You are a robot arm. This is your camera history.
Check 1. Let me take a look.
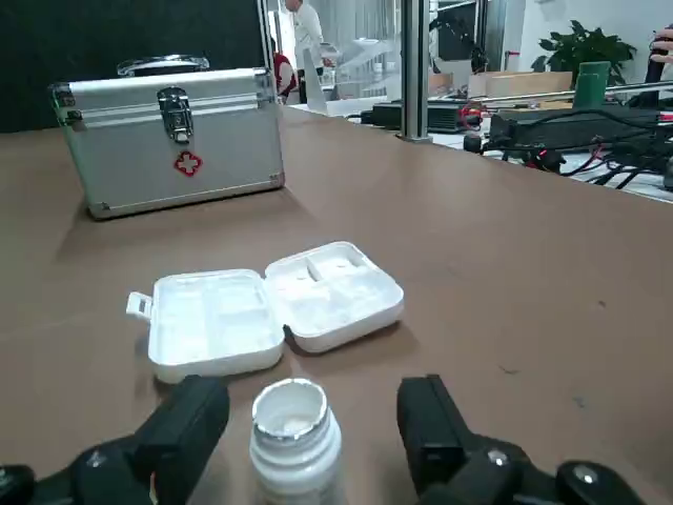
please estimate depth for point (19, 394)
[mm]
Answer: 231 millimeters
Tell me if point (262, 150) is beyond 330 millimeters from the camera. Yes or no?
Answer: yes
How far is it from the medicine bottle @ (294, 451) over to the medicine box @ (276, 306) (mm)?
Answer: 148 millimeters
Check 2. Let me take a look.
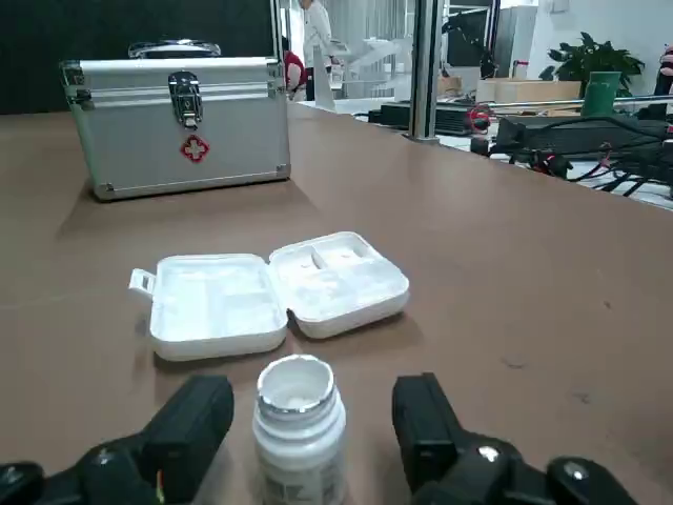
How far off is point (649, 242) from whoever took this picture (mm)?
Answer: 360 millimeters
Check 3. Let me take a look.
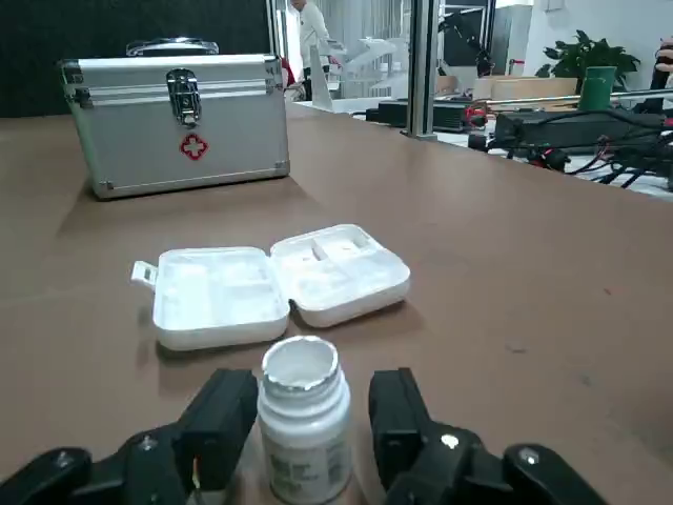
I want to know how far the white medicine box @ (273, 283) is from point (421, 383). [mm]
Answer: 118 millimeters
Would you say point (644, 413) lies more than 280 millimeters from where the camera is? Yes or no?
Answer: no
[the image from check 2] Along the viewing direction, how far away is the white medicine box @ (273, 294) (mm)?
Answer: 267 millimeters
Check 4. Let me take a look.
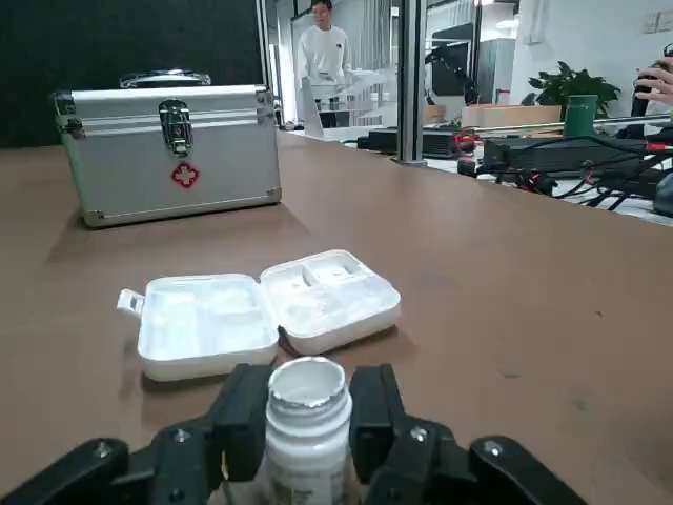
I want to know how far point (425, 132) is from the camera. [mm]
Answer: 971 millimeters
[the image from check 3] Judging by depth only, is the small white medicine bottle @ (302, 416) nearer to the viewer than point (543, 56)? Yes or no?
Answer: yes
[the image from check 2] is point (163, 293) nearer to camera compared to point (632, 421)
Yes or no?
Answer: no
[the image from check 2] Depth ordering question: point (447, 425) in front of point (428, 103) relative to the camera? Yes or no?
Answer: yes
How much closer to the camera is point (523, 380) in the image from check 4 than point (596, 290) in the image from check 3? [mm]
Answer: 60 millimeters
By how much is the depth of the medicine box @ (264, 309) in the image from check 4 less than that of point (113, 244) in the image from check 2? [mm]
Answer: 118 millimeters
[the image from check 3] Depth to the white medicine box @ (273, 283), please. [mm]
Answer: 271 millimeters
